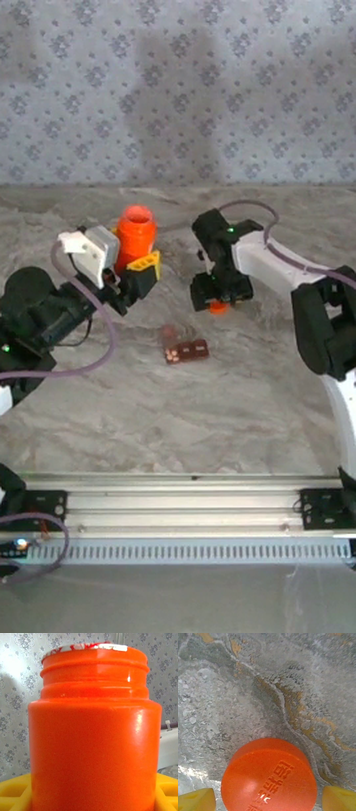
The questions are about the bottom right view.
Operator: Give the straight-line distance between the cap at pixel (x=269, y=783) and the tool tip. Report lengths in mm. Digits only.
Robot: 15
